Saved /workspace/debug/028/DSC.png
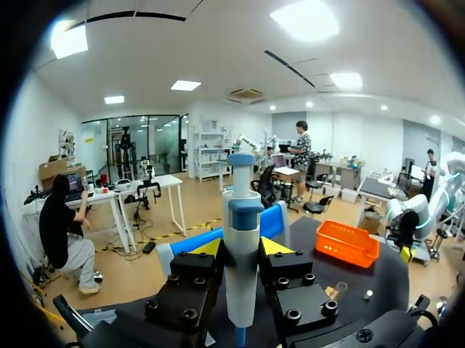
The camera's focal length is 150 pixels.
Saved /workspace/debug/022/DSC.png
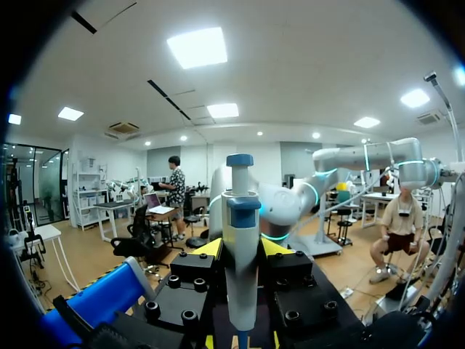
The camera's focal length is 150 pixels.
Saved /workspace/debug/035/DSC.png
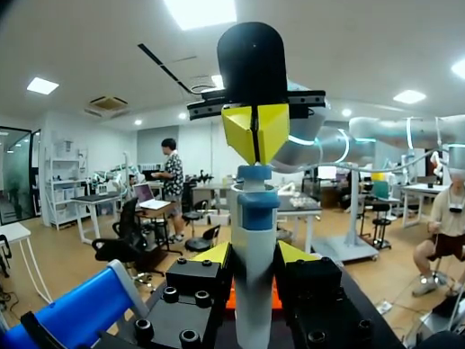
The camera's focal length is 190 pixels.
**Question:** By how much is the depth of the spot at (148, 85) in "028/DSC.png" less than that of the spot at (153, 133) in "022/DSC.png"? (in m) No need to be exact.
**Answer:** 1.1 m

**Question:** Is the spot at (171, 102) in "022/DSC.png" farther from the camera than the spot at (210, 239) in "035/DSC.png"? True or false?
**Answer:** True

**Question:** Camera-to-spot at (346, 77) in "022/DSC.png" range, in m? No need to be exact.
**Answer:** 1.5 m

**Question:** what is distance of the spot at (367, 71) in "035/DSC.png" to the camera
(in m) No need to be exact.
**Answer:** 2.1 m

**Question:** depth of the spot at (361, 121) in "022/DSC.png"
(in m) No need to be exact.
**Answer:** 2.8 m

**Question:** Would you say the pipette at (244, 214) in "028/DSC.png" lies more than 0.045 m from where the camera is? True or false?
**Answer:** True

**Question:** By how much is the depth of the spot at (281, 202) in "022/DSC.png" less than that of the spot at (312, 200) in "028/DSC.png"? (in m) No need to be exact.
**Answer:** 2.8 m

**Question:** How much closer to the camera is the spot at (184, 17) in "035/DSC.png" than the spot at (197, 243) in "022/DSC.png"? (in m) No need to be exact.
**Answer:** 0.5 m

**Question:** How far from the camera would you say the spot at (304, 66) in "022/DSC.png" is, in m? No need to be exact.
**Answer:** 1.5 m

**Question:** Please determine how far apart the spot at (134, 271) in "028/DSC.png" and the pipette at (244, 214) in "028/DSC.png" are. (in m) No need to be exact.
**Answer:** 1.7 m

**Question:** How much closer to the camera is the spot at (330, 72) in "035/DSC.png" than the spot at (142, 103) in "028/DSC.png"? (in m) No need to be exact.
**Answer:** 1.3 m

